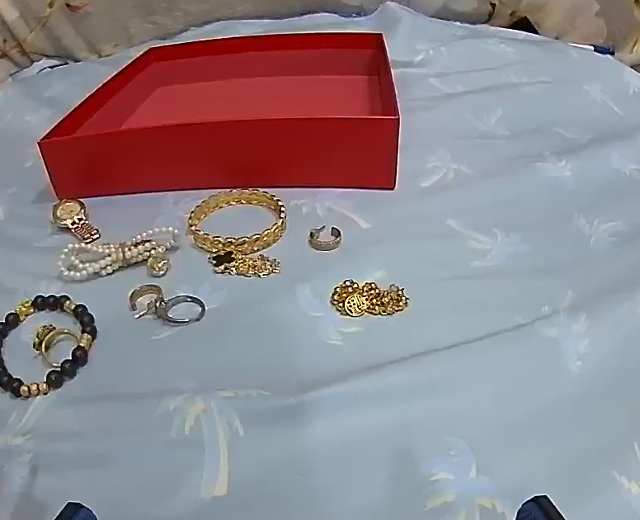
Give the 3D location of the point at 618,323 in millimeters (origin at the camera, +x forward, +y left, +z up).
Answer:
(221, -148, -25)

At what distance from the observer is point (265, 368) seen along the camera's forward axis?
0.205 metres

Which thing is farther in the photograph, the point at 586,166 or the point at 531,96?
the point at 531,96

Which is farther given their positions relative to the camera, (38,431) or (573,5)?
(573,5)

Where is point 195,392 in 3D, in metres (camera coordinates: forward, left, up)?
(0.195, 0.050, -0.052)

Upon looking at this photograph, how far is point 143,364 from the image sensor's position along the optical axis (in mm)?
209

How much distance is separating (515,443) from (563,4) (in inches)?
24.68

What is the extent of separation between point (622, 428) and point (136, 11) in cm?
72.1

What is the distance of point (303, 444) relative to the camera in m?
0.174

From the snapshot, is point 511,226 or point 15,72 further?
point 15,72

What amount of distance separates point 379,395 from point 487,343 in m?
0.057

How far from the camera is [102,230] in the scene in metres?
0.301

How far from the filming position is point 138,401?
0.192 metres

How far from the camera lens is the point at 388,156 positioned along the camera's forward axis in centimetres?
31.0

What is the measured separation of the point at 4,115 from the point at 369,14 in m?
0.469

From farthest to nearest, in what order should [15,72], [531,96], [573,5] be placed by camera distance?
[15,72]
[573,5]
[531,96]

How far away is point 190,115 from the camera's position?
0.440 metres

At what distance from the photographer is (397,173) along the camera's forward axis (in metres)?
0.342

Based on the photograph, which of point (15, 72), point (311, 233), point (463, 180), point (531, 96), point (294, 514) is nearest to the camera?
point (294, 514)

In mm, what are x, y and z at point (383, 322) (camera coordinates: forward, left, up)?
(226, -28, -27)

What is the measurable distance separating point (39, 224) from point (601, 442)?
1.144 ft

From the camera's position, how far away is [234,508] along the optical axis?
15.4 centimetres

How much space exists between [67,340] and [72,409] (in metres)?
0.046
